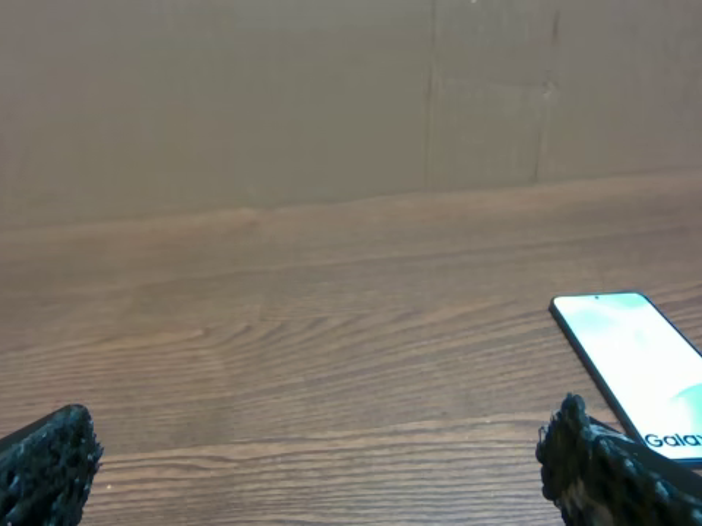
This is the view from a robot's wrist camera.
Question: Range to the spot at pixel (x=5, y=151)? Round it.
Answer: Approx. 56 cm.

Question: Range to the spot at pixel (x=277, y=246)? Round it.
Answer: Approx. 52 cm.

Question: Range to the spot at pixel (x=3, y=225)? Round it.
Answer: Approx. 60 cm.

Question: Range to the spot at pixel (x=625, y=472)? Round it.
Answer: Approx. 8 cm.

